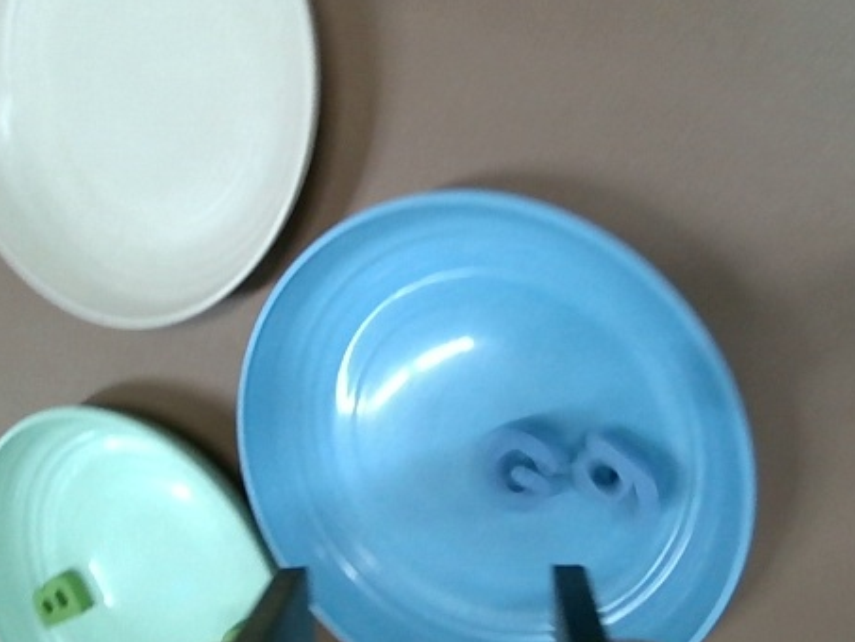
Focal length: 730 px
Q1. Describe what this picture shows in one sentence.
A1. A wrist or gripper camera looks down at a white dish, a pale green dish with a small green block in it, and a blue dish holding blurry bluish-purple pieces, all on a brown surface.

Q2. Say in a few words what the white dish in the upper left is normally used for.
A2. Serving or holding food

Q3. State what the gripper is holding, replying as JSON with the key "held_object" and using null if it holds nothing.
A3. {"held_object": null}

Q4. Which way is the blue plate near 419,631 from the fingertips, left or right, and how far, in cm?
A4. 1.2 centimetres left

